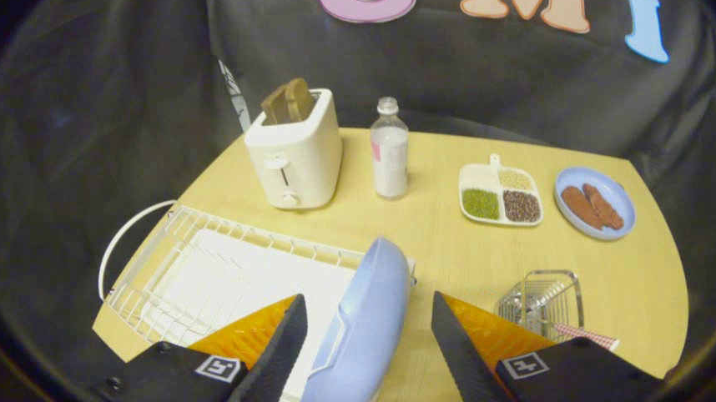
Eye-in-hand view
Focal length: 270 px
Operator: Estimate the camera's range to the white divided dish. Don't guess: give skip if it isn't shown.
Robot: 43.1cm
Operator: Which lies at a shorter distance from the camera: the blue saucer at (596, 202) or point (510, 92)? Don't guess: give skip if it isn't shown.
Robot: the blue saucer at (596, 202)
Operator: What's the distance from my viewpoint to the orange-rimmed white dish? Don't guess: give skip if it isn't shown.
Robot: skip
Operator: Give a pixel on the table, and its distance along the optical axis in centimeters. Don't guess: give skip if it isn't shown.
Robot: (437, 256), 38.1cm
